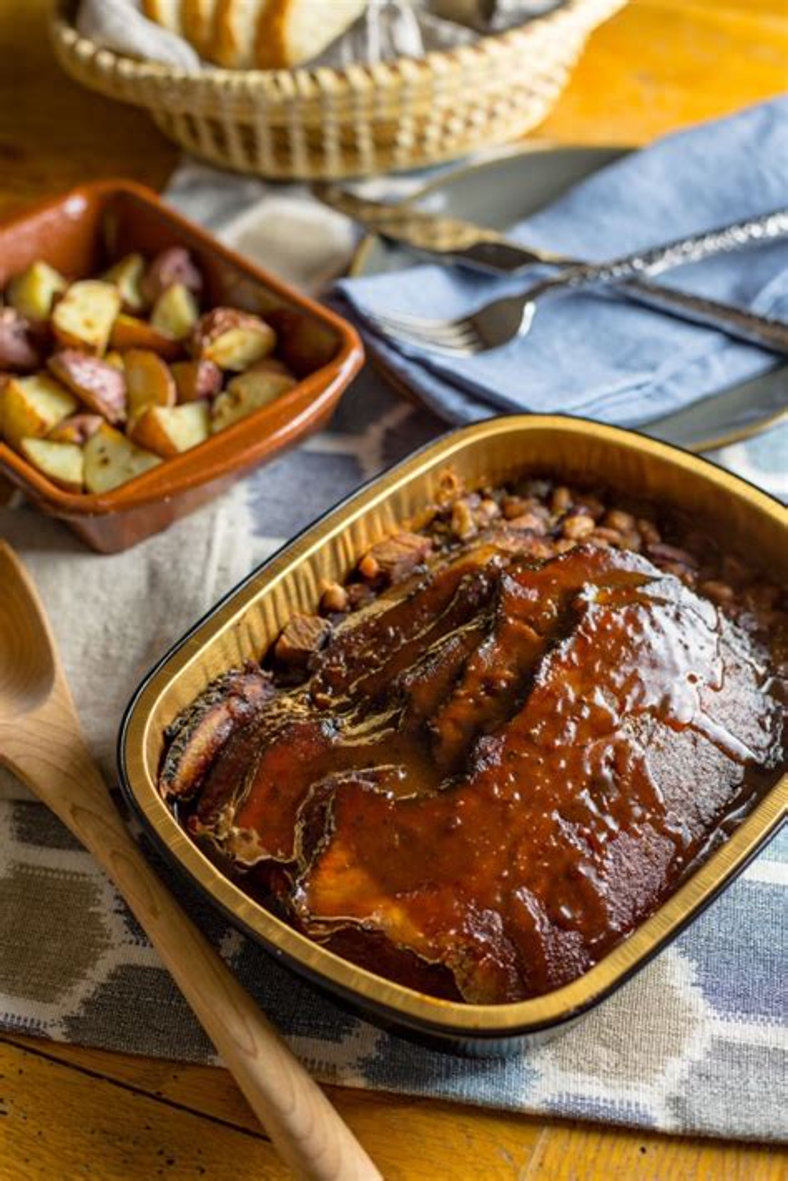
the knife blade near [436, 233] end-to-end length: 0.117 m.
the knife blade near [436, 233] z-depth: 0.886 m.
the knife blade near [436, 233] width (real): 0.017 m.
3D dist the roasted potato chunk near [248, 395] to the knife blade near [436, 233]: 0.139 m.
